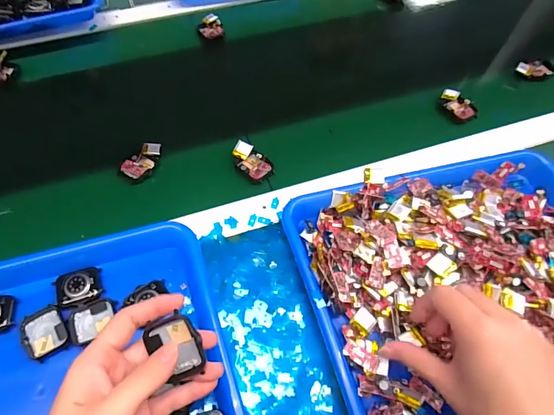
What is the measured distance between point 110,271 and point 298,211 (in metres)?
0.21

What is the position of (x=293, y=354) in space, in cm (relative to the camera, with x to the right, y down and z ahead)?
(1.4, 13.9, 34.6)

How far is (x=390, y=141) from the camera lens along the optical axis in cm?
54.0

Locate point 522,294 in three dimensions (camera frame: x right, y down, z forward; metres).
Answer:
(0.228, 0.082, 0.370)

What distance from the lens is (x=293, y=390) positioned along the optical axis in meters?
0.33

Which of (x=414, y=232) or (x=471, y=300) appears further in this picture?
(x=414, y=232)

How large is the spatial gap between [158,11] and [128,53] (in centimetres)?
8.7

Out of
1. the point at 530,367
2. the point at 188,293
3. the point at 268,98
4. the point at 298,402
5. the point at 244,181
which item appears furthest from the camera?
the point at 268,98

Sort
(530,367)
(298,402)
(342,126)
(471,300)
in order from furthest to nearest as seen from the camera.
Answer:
(342,126) → (298,402) → (471,300) → (530,367)

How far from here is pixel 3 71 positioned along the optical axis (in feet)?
1.62

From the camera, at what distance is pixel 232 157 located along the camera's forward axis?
17.95 inches

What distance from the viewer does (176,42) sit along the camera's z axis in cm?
64.4

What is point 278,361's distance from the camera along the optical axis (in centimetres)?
34.1

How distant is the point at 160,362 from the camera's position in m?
0.23

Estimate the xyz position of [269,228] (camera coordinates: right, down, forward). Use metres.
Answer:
(-0.011, 0.024, 0.419)

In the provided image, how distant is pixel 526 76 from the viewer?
0.59 m

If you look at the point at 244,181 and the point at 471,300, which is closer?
the point at 471,300

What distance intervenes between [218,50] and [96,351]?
1.658ft

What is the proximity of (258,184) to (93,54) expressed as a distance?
38.9cm

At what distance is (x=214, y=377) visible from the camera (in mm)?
261

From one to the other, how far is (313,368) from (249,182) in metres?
0.22

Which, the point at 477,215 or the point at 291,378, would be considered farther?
the point at 477,215

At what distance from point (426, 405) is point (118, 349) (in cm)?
26.7
